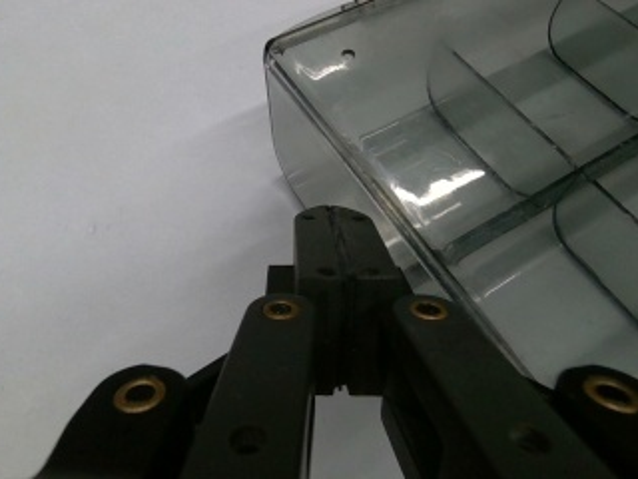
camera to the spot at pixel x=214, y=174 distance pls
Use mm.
145 millimetres

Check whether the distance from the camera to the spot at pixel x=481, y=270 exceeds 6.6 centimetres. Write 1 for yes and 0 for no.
1

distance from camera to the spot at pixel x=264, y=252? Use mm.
133 millimetres

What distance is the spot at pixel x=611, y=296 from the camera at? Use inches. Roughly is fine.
5 inches

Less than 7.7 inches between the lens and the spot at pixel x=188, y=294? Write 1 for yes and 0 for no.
1

